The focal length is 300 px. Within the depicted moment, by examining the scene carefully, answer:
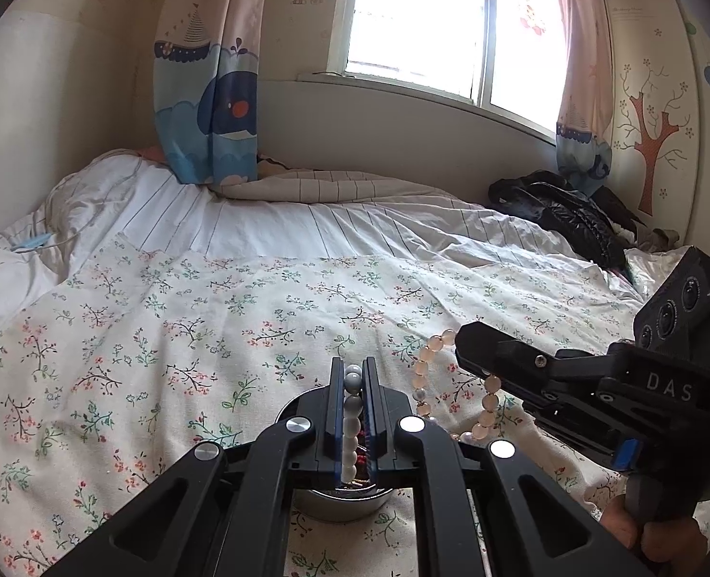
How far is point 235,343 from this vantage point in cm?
29.7

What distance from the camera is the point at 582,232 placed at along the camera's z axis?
2.442 feet

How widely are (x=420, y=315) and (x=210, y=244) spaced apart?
433mm

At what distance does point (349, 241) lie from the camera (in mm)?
630

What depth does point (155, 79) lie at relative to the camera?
553 millimetres

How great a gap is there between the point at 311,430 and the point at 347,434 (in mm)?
35

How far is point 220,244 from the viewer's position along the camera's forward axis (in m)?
0.555

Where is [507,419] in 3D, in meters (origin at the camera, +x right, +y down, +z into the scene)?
(0.140, 0.119, 0.226)

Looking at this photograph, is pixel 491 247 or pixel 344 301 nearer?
pixel 344 301

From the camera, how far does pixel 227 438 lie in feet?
0.660

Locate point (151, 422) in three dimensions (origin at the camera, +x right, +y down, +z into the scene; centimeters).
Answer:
(-17.8, 11.8, 19.5)

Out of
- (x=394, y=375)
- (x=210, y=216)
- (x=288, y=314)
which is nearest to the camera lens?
(x=394, y=375)

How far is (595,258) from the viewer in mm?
707

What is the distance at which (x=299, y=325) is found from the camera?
1.124 ft

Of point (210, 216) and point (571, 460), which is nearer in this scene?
point (571, 460)

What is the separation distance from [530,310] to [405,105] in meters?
0.889

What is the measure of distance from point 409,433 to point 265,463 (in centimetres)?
4.0

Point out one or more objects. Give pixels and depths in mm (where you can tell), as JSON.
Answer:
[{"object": "white pearl strand", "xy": [350, 422]}, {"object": "blue whale curtain", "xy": [206, 109], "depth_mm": 661}, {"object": "black jacket", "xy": [562, 210], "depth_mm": 795}, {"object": "flowered bedspread", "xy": [158, 340], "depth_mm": 292}, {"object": "small metal bowl", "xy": [341, 506], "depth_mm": 147}, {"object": "bracelet", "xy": [423, 362]}]
